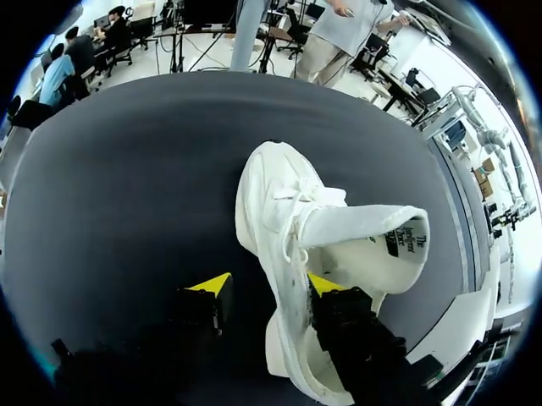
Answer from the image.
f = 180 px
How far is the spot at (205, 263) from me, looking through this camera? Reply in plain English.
Maybe 0.178 m.
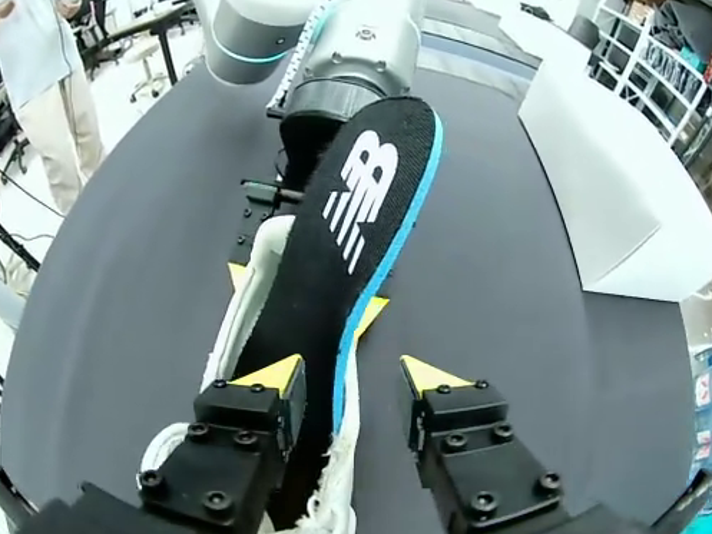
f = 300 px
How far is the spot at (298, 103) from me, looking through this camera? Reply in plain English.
Maybe 0.148 m.
